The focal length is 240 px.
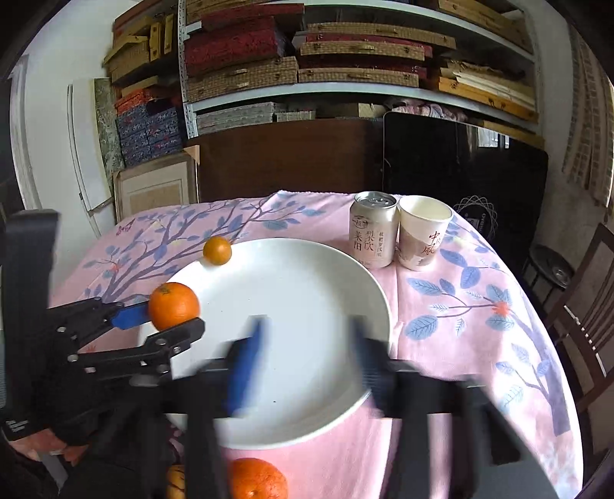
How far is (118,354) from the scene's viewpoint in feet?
0.306

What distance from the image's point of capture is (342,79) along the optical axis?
77.2cm

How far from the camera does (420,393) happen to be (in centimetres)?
5.8

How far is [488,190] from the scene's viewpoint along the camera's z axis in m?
0.835

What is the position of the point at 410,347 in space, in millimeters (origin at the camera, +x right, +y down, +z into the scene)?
(98, 83, 205)

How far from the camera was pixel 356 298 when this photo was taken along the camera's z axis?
0.800ft

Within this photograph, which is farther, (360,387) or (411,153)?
(411,153)

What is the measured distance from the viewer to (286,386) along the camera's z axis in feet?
0.598

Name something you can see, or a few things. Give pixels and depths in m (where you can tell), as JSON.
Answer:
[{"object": "plate", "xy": [307, 288], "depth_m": 0.276}, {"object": "paper cup", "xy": [422, 234], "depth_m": 0.258}, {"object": "smaller yellow-orange fruit", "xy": [217, 250], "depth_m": 0.277}, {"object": "drink can", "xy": [373, 234], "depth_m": 0.275}, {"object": "orange", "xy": [257, 480]}, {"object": "wooden chair", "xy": [583, 326]}]

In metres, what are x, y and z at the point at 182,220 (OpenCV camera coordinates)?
(-0.275, -0.091, 0.456)

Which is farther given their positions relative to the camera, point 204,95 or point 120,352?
point 204,95

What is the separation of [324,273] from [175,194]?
1.077 meters

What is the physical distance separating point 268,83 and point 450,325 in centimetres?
107.2

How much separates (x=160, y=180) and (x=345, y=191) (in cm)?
93.9

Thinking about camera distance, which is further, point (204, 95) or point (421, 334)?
point (204, 95)

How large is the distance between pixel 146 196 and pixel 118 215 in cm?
29.3

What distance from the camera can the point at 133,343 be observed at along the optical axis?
0.213 meters

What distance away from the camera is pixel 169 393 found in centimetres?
6.0
